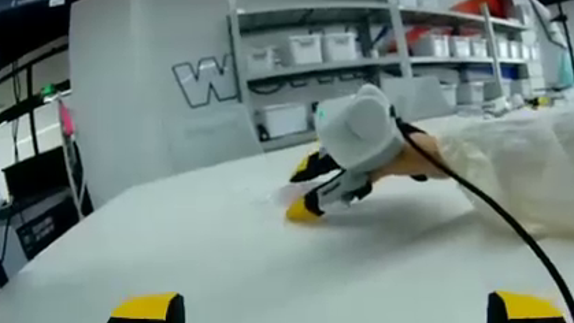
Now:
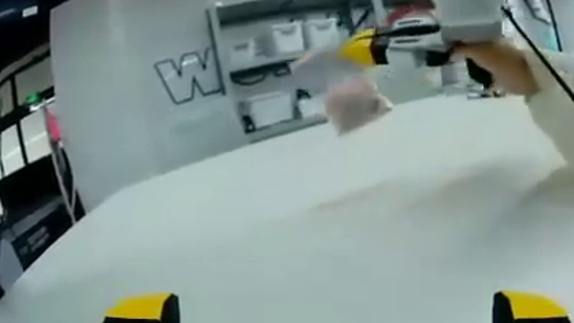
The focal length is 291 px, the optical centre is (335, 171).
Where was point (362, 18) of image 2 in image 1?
[380, 35]
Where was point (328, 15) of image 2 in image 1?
[346, 30]
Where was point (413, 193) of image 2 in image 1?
[427, 212]
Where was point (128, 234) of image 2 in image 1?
[139, 233]
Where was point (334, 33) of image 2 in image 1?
[352, 48]
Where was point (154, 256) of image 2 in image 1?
[166, 257]
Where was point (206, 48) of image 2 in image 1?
[224, 54]
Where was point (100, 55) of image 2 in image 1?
[119, 52]
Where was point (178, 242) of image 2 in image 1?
[192, 245]
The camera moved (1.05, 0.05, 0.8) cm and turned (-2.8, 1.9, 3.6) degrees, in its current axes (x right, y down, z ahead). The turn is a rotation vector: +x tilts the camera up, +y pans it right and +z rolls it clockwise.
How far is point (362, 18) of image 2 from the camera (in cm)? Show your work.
Same point in image 1: (380, 35)
Lens distortion: too large to triangulate
Estimated depth ~ 291.1 cm
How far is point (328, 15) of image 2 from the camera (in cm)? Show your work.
Same point in image 1: (346, 30)
Lens distortion: too large to triangulate
Estimated depth ~ 280.0 cm
